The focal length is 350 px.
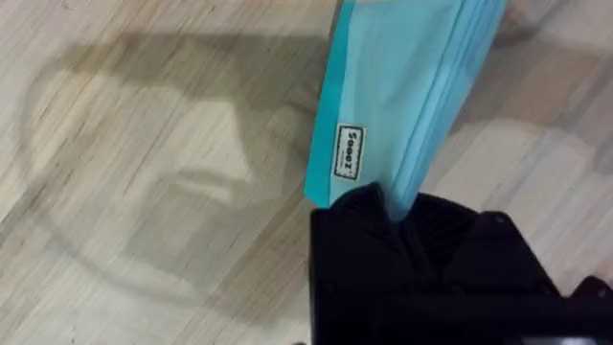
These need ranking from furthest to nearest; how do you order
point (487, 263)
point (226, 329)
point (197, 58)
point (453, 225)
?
point (226, 329) > point (197, 58) > point (453, 225) > point (487, 263)

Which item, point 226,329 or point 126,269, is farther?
point 226,329

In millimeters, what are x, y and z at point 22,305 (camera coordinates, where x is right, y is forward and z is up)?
(-185, 230, -85)

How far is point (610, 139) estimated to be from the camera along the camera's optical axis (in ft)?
1.02

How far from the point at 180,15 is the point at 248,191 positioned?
0.12 m

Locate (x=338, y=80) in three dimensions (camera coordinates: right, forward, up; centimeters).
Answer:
(2.1, 20.9, 5.7)

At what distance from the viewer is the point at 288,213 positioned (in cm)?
25.8

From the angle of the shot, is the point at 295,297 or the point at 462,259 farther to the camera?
the point at 295,297

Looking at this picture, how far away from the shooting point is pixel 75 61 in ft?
0.68

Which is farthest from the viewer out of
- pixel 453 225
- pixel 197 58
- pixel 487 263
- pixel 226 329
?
pixel 226 329

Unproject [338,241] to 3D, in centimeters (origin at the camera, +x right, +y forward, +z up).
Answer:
(1.4, 14.5, -2.7)

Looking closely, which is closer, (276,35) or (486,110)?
(276,35)

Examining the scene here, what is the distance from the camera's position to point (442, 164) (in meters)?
0.28

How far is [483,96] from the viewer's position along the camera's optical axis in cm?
27.4

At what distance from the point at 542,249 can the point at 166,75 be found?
1.141 ft

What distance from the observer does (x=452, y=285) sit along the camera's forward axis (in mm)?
125

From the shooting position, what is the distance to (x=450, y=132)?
0.28 metres

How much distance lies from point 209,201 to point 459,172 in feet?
0.65

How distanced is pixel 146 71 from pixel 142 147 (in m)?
0.05

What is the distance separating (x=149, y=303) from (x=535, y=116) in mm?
335

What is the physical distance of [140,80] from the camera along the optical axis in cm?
21.8

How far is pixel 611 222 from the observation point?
1.089 ft

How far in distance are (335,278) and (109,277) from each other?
0.602 feet
